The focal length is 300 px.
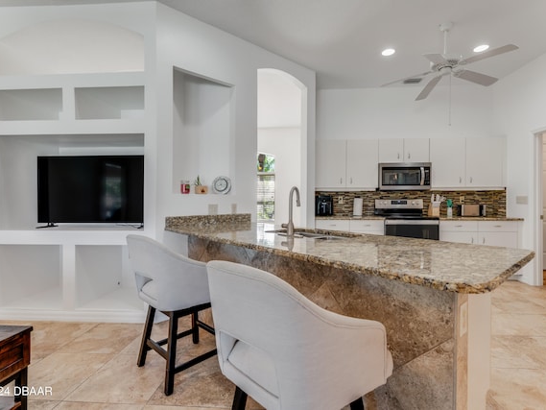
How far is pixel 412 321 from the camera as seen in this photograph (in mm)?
1221

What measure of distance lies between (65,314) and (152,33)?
271 cm

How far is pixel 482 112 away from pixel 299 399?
5.40 m

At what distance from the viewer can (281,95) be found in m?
5.29

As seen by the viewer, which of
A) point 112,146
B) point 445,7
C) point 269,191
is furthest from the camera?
point 269,191

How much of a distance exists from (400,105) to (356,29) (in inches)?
82.2

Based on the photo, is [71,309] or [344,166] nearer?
[71,309]

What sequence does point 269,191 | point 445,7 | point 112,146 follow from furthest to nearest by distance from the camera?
point 269,191 → point 112,146 → point 445,7

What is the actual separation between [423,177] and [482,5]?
227 centimetres

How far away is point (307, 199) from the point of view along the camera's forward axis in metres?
4.15

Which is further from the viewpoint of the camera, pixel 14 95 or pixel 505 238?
pixel 505 238

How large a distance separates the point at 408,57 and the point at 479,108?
1.83 meters

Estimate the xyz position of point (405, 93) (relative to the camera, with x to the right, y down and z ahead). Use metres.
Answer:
(2.15, -1.81, 4.81)

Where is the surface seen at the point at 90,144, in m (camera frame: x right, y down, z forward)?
(-1.94, -0.64, 3.27)

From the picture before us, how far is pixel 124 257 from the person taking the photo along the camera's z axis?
3.47m

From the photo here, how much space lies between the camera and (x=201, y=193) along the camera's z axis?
10.2 ft

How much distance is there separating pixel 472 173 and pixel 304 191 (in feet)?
8.65

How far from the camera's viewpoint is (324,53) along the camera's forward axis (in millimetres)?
3654

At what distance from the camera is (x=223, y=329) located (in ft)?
3.45

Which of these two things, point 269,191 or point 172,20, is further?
point 269,191

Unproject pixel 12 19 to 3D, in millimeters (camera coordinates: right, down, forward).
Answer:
(-2412, -1720, 2868)

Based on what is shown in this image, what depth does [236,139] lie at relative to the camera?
3305 millimetres

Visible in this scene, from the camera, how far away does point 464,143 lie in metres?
4.45
